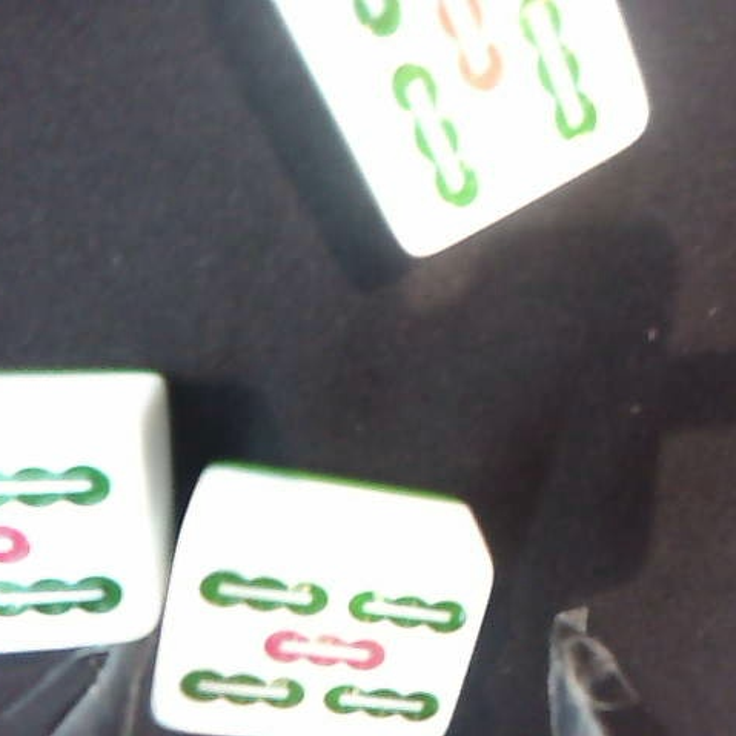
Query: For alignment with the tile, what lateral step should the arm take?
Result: Left by 4 mm
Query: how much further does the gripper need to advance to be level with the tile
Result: 8 mm
